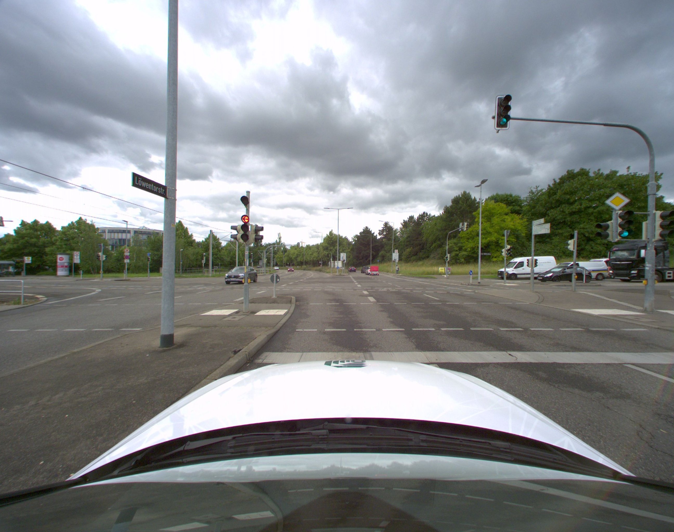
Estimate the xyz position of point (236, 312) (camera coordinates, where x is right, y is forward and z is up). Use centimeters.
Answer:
(-338, 812, -152)

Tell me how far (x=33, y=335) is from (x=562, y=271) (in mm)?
30882

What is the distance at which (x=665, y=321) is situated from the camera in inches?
255

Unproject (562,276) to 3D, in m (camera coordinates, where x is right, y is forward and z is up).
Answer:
(19.32, 22.12, -1.00)

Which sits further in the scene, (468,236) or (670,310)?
(468,236)

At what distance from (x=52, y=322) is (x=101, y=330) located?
2.45m

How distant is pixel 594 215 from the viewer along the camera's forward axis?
1599 inches

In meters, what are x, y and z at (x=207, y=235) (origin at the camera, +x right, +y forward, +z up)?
(-37.63, 70.89, 7.90)

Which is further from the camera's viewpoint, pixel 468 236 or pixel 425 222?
pixel 425 222

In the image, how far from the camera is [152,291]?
53.0 feet

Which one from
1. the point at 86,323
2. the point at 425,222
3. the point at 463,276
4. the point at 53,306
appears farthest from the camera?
the point at 425,222

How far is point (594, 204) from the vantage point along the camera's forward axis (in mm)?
40604

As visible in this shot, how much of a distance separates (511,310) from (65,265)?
65.7m

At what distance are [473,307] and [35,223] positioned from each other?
275ft

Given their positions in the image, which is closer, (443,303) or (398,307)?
(398,307)

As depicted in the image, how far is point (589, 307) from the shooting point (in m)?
8.59

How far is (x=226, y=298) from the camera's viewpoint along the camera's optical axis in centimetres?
1208

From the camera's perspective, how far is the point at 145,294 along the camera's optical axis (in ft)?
47.4

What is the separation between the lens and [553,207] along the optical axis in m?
47.0

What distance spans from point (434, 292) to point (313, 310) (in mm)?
8123

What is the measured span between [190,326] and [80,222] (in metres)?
71.4

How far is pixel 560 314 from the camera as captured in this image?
24.9 ft

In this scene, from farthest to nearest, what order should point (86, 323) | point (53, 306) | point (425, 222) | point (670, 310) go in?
point (425, 222) → point (53, 306) → point (670, 310) → point (86, 323)
